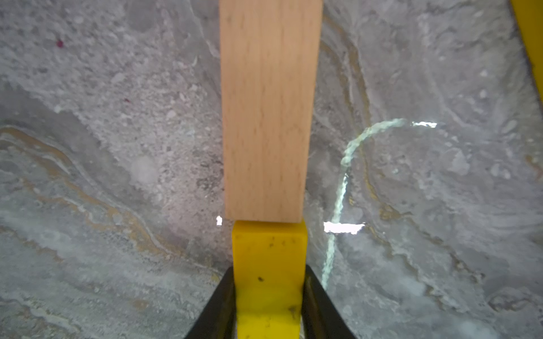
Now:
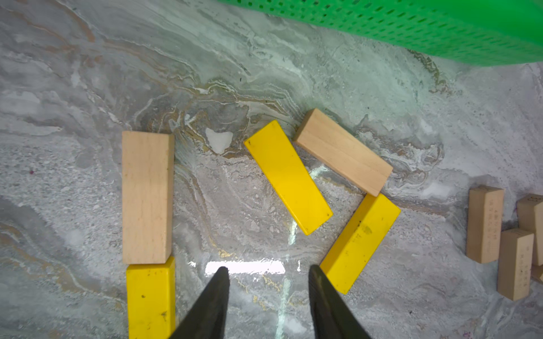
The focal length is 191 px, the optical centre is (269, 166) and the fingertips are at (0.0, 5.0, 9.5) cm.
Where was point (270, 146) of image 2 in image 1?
out of view
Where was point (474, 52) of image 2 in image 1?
out of view
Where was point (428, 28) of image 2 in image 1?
out of view
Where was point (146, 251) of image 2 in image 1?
[267, 198]
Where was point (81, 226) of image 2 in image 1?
[151, 151]
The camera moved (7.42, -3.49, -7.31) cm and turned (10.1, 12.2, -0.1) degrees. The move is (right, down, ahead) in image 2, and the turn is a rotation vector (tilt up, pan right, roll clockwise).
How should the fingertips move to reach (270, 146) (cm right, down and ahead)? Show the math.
Match in image 1: out of view, so can't triangulate
Depth ≈ 14.5 cm
Right of the camera = (x − centre x) × depth ÷ focal length = (270 − 269) × 14.5 ÷ 191 = 0.1 cm
Down from the camera = (y − centre y) × depth ÷ focal length = (146 − 166) × 14.5 ÷ 191 = -1.5 cm
Offset = (right, down, depth) − fingertips = (0.1, -1.5, 14.5) − (0.0, 5.0, 9.5) = (0.1, -6.5, 5.0) cm
Between the fingers? no
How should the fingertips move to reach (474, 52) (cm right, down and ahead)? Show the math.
Match in image 1: out of view, so can't triangulate
Depth ≈ 15.2 cm
Right of the camera ≈ 16.5 cm
Down from the camera ≈ -8.6 cm
Offset = (right, down, depth) − fingertips = (16.5, -8.6, 15.2) − (0.0, 5.0, 9.5) = (16.5, -13.6, 5.7) cm
Between the fingers? no
